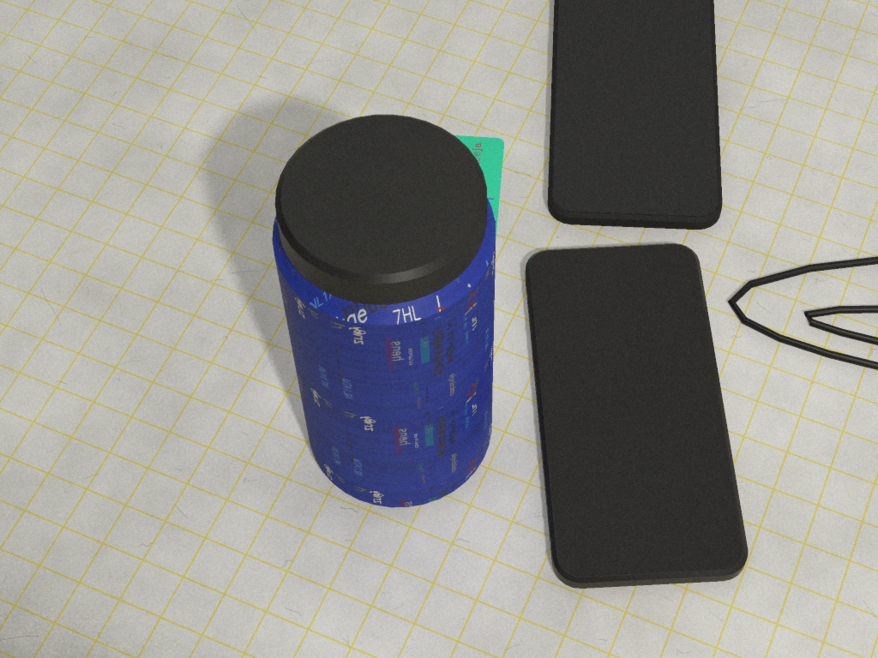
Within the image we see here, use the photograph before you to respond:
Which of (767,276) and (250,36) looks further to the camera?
(250,36)

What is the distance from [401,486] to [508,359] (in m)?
0.08

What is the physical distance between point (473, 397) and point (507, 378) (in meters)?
0.08

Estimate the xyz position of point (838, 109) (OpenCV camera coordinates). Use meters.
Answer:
(0.173, -0.095, 0.674)

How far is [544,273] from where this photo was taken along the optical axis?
0.62 metres

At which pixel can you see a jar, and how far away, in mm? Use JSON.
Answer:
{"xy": [389, 305], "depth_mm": 462}

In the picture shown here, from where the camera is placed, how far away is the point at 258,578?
1.841 ft

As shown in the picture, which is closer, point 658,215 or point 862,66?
point 658,215

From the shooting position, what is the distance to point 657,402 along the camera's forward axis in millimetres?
588

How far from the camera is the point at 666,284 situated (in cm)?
61.6

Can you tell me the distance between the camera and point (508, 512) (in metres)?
0.57

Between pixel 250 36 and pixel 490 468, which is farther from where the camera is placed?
pixel 250 36

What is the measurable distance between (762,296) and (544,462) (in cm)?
11.9

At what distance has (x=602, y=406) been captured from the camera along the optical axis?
23.12 inches

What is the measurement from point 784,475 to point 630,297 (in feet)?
0.30

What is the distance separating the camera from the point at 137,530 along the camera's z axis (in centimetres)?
57.2

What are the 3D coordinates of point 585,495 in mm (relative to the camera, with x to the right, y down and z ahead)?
(53, 61, 567)

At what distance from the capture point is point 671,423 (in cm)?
58.3
